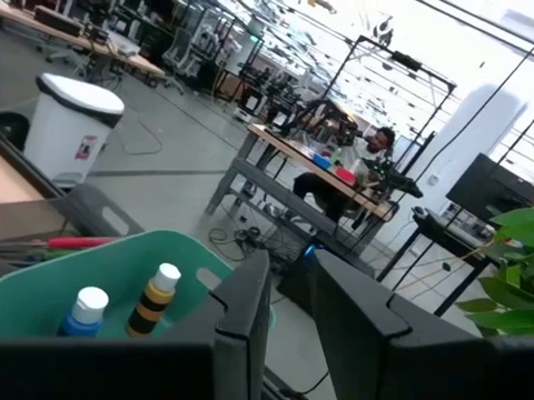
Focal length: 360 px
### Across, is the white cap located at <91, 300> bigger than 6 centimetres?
No.

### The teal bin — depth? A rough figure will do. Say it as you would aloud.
Thirty centimetres.

